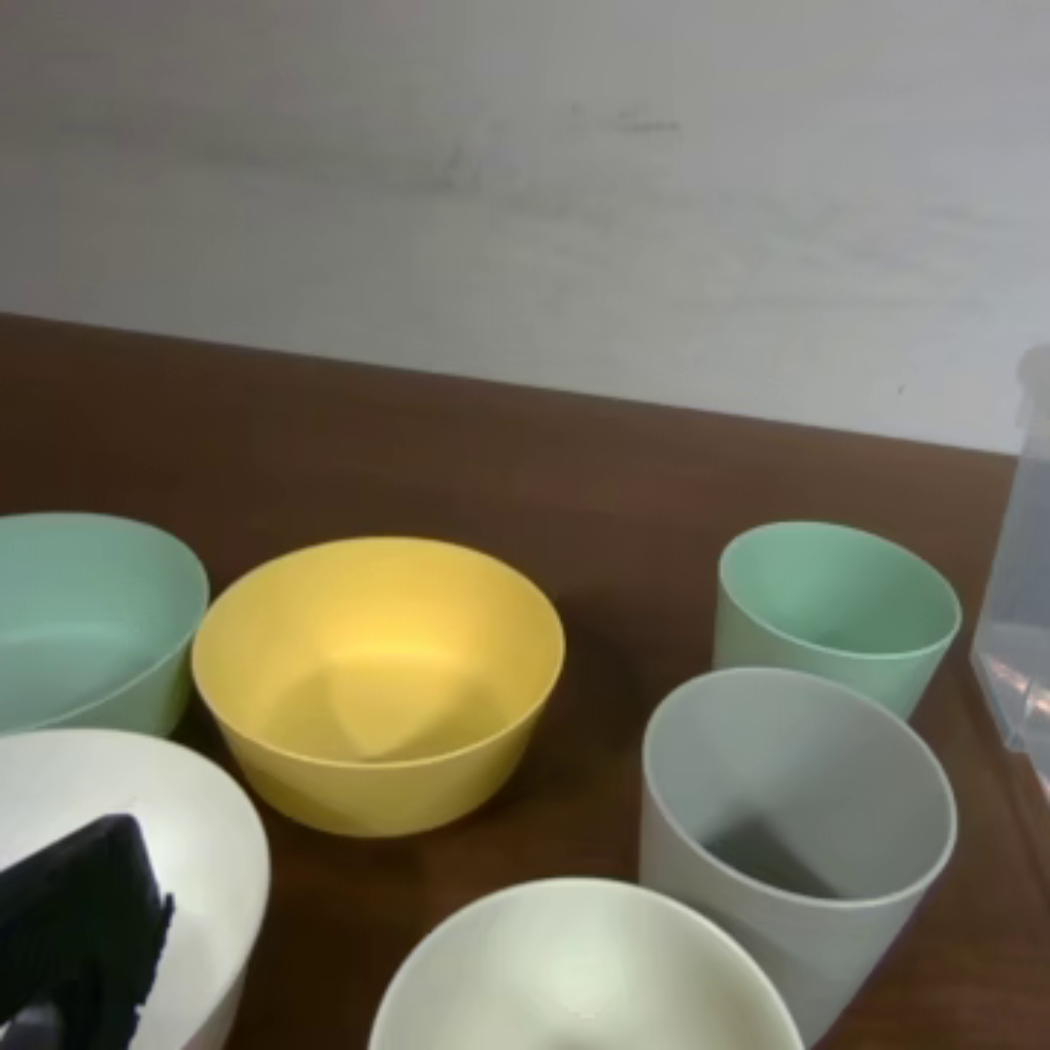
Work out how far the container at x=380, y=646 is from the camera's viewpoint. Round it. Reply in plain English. Depth: 0.37 m.
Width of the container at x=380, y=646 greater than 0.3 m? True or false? False
